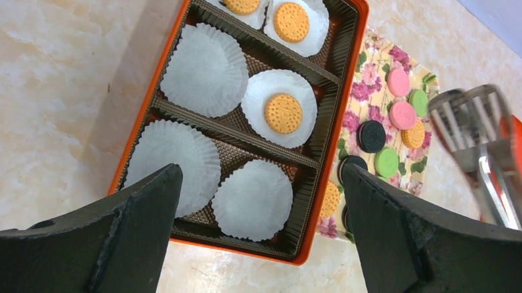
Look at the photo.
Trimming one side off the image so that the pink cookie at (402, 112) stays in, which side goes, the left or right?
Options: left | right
left

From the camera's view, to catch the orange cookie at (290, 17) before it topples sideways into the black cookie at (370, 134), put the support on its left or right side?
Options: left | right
right

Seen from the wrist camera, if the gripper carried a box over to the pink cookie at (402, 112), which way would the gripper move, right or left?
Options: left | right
right

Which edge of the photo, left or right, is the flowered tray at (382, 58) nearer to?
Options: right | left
right

